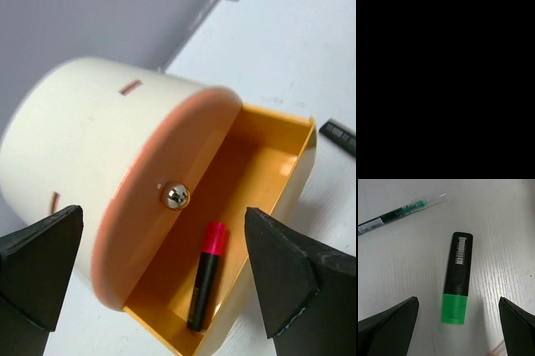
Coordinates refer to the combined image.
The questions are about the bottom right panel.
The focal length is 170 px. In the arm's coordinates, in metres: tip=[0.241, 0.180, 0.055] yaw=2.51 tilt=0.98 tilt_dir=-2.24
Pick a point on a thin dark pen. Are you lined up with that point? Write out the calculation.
Thin dark pen: pixel (389, 216)
Where the gripper would land if it went straight down: (457, 301)
Offset right in the image ≈ -0.083 m
Offset up in the image ≈ 0.099 m
Image right, in the arm's axes = (cos(yaw), sin(yaw)) = (cos(2.51), sin(2.51)) = (-0.807, 0.590)
Image up, in the arm's axes = (-sin(yaw), cos(yaw)) = (-0.590, -0.807)
Move = offset right × image right + offset up × image up = -0.083 × (-0.807, 0.590) + 0.099 × (-0.590, -0.807) = (0.009, -0.129) m
New position = tip + move = (0.241, 0.180) + (0.009, -0.129) = (0.250, 0.051) m
Length of the move = √(0.009² + (-0.129)²) = 0.129 m
Lined up (within 0.02 m)? 0.129 ≥ 0.02, so no
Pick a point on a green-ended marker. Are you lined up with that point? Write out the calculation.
Green-ended marker: pixel (458, 278)
Where the gripper would land if it went straight down: (457, 301)
Offset right in the image ≈ 0.000 m
Offset up in the image ≈ 0.025 m
Image right, in the arm's axes = (cos(yaw), sin(yaw)) = (cos(2.51), sin(2.51)) = (-0.807, 0.590)
Image up, in the arm's axes = (-sin(yaw), cos(yaw)) = (-0.590, -0.807)
Move = offset right × image right + offset up × image up = 0.000 × (-0.807, 0.590) + 0.025 × (-0.590, -0.807) = (-0.015, -0.020) m
New position = tip + move = (0.241, 0.180) + (-0.015, -0.020) = (0.226, 0.160) m
Length of the move = √((-0.015)² + (-0.020)²) = 0.025 m
Lined up (within 0.02 m)? 0.025 ≥ 0.02, so no
